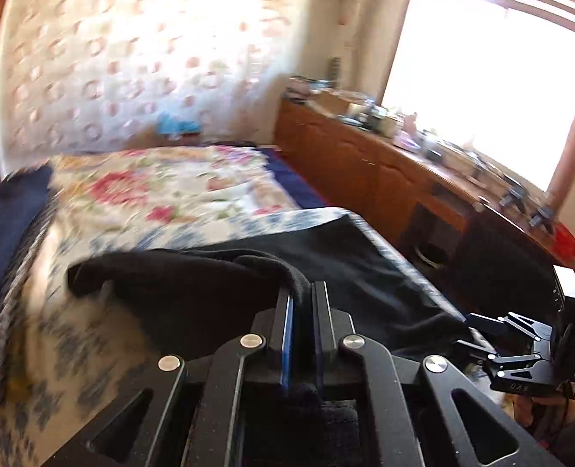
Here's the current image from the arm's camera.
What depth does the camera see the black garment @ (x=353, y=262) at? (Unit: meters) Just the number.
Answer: 0.357
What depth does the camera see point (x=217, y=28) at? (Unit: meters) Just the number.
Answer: 1.396
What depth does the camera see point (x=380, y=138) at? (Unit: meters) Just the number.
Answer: 1.431
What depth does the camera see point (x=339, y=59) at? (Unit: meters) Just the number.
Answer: 1.752
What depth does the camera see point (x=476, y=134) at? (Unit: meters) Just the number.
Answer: 1.217
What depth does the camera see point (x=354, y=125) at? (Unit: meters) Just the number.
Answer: 1.552
